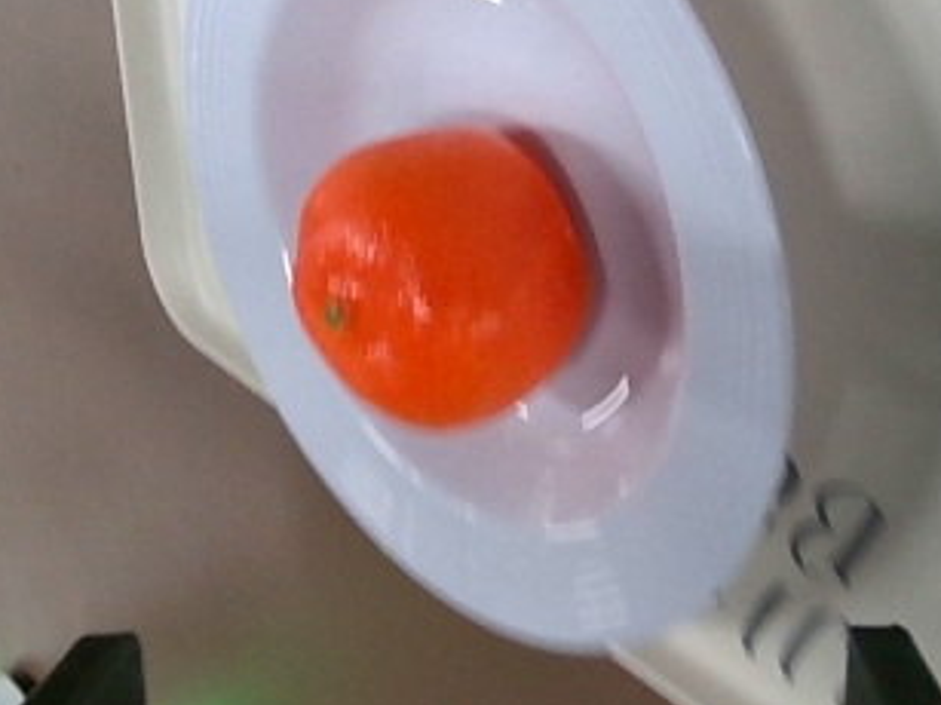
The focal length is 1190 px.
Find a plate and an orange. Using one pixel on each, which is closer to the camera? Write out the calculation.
Plate: at (663, 72), depth ≈ 22.9 cm
Orange: at (452, 277), depth ≈ 27.6 cm
Comparison: 22.9 < 27.6
Closer to the camera: plate
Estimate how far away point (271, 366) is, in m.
0.40
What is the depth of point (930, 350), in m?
0.25
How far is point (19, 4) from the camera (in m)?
0.53
